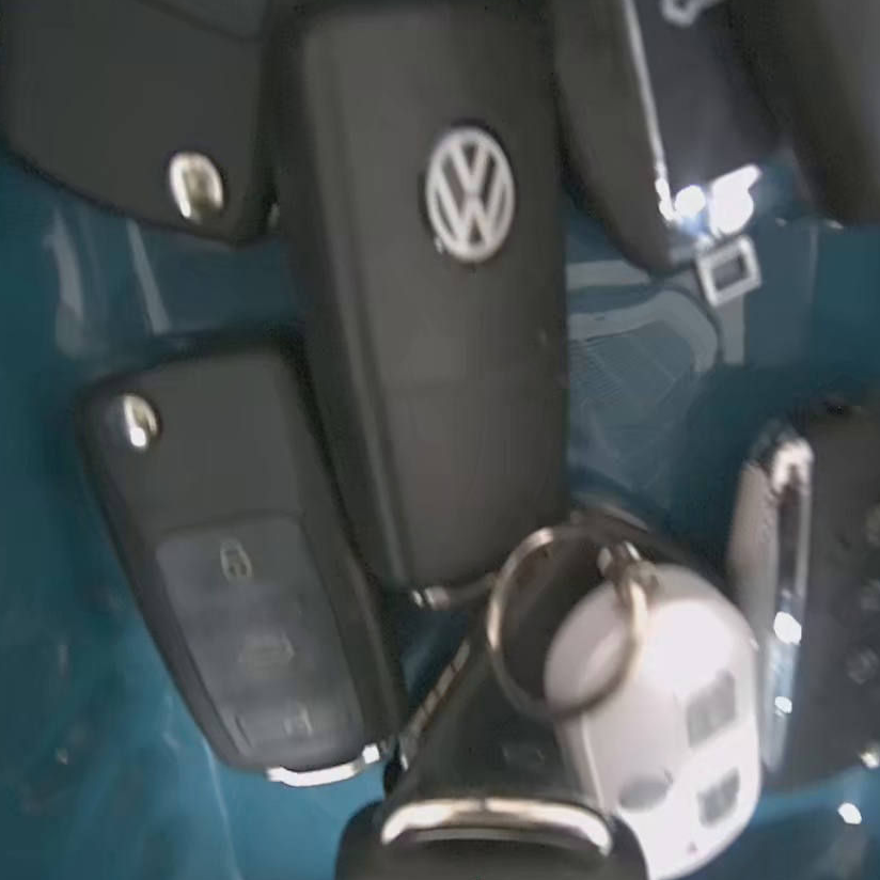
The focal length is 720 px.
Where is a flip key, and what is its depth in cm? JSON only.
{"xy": [672, 132], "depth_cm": 7.6}
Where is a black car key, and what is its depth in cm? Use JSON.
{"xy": [202, 453], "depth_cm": 9.3}
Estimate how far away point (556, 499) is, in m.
0.093
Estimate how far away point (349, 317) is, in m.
0.076
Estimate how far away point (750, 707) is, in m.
0.108
